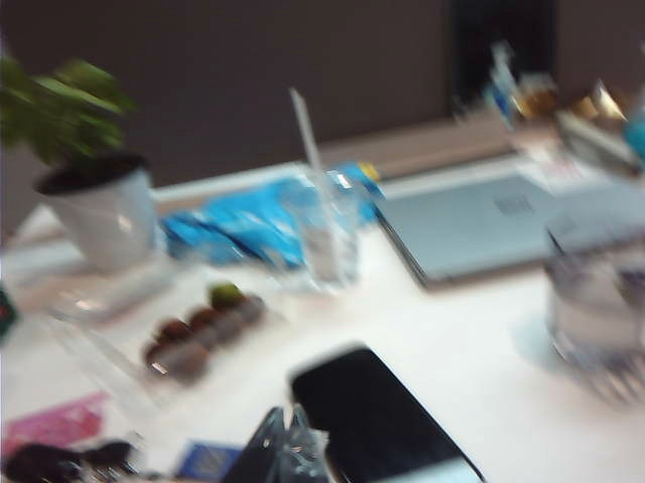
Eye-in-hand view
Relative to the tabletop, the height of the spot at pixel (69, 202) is one hundred twelve millimetres.
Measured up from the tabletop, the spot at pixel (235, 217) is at thirty-nine millimetres.
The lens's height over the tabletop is two hundred ninety-six millimetres.
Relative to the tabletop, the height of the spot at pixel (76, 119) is one hundred ninety-seven millimetres.
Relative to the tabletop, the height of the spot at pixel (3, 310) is twenty-four millimetres.
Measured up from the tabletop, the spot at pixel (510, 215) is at twenty-one millimetres.
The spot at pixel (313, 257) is forty-three millimetres above the tabletop.
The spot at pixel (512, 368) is zero millimetres above the tabletop.
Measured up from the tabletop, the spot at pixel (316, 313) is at zero millimetres.
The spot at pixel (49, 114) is two hundred nine millimetres above the tabletop.
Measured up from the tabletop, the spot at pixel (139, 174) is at one hundred nineteen millimetres.
